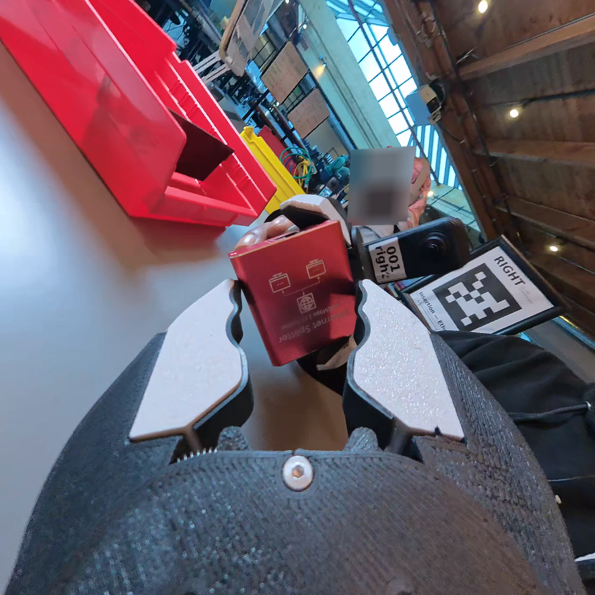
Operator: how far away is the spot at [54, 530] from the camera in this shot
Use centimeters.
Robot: about 4.5 cm
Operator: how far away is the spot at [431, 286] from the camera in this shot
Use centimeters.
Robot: about 76.4 cm
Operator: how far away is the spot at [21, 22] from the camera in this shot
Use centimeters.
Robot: about 23.7 cm
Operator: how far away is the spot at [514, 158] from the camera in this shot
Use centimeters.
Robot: about 375.3 cm
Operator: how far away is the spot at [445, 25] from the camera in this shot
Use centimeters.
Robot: about 368.6 cm
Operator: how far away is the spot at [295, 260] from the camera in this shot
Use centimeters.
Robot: about 12.6 cm
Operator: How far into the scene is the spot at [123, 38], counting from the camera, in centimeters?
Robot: about 35.3 cm
